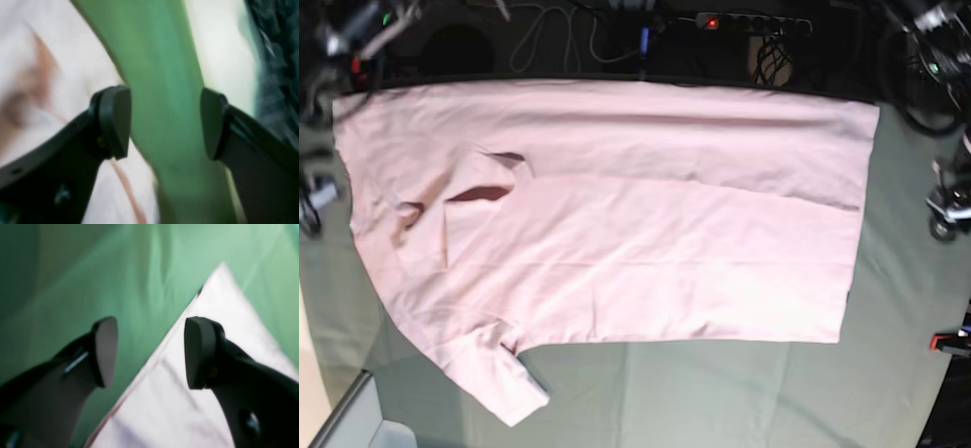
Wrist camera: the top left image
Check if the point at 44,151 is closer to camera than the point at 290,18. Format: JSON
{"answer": true}
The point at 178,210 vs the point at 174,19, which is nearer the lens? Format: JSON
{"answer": "point at 178,210"}
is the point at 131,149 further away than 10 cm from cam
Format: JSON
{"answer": true}
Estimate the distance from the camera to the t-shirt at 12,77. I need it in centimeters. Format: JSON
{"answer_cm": 21.5}
